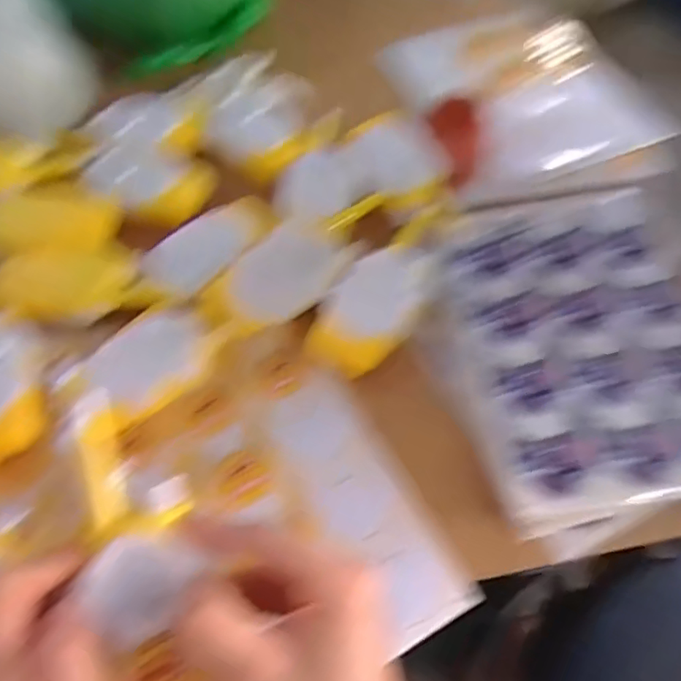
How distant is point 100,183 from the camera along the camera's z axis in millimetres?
551

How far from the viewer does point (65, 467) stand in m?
0.43

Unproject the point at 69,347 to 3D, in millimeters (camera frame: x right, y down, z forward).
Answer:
(-221, 6, 468)

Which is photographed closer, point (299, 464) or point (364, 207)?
point (299, 464)

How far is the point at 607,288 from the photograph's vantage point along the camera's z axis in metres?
0.47

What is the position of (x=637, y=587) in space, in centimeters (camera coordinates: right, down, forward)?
(18.5, 15.4, 35.7)

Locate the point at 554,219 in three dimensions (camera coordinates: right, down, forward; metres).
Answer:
(0.192, -0.108, 0.514)

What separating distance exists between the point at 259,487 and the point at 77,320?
20.9 cm

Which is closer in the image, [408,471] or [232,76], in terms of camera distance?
[408,471]

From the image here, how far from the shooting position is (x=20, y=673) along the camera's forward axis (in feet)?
0.75

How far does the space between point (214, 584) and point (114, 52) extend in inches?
22.94

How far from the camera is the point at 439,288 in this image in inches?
18.54

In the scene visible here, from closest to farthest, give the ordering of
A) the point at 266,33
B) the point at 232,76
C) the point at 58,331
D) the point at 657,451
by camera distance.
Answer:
the point at 657,451, the point at 58,331, the point at 232,76, the point at 266,33

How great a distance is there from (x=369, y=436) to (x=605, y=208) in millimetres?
303

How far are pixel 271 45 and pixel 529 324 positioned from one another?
1.645 ft

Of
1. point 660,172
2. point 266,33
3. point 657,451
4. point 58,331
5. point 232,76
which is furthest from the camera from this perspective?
point 266,33

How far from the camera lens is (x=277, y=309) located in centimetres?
45.7

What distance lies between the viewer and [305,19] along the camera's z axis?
30.14 inches

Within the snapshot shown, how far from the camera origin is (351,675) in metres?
0.23

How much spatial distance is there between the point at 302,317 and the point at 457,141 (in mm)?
235

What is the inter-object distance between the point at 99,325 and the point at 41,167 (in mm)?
199

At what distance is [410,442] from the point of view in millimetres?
415

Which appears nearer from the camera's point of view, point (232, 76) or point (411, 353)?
point (411, 353)
